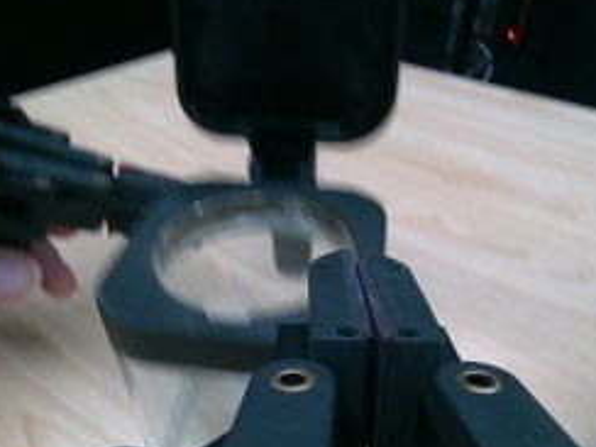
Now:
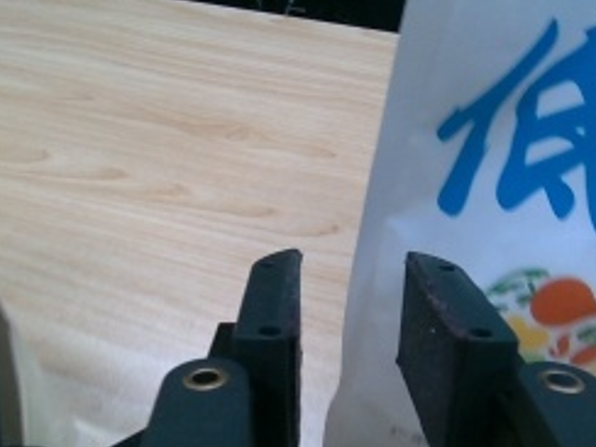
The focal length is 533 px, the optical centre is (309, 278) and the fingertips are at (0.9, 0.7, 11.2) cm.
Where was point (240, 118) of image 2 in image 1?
[486, 173]
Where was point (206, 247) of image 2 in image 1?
[464, 271]
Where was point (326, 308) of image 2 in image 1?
[577, 341]
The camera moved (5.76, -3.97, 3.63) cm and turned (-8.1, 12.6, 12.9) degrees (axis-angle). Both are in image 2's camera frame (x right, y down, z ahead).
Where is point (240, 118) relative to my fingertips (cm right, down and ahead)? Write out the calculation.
Same point in image 1: (486, 173)
Lens distortion: small
Corrected for the turn = (486, 173) rotated by (8.1, -12.6, -12.9) degrees = (332, 74)
Shift in x = 332 - 240 = 92 px
Pixels from centre = 332 - 309 = 23 px
Depth = (focal length × move right - pixels from centre × move ahead) / shift = (533 × 5.76 - 23 × 3.63) / 92 = (3070.08 - 83.49) / 92 = 2986.59 / 92 = 32.5 cm
Right of the camera = (x - centre x) × depth / focal length = (240 - 309) × 32.5 / 533 = -4.2 cm
Down from the camera = (y - centre y) × depth / focal length = (118 - 278) × 32.5 / 533 = -9.8 cm
Offset = (right, down, depth) - fingertips = (-4.2, -9.8, 32.5) - (0.9, 0.7, 11.2) = (-5.1, -10.5, 21.3) cm
Between the fingers? no
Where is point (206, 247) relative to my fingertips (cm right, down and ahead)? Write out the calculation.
Same point in image 1: (464, 271)
Lens distortion: small
Corrected for the turn = (464, 271) rotated by (8.1, -12.6, -12.9) degrees = (331, 176)
Shift in x = 331 - 206 = 125 px
Pixels from centre = 331 - 309 = 22 px
Depth = (focal length × move right - pixels from centre × move ahead) / shift = (533 × 5.76 - 22 × 3.63) / 125 = (3070.08 - 79.86) / 125 = 2990.22 / 125 = 23.9 cm
Right of the camera = (x - centre x) × depth / focal length = (206 - 309) × 23.9 / 533 = -4.6 cm
Down from the camera = (y - centre y) × depth / focal length = (247 - 278) × 23.9 / 533 = -1.4 cm
Offset = (right, down, depth) - fingertips = (-4.6, -1.4, 23.9) - (0.9, 0.7, 11.2) = (-5.5, -2.1, 12.7) cm
Between the fingers? no
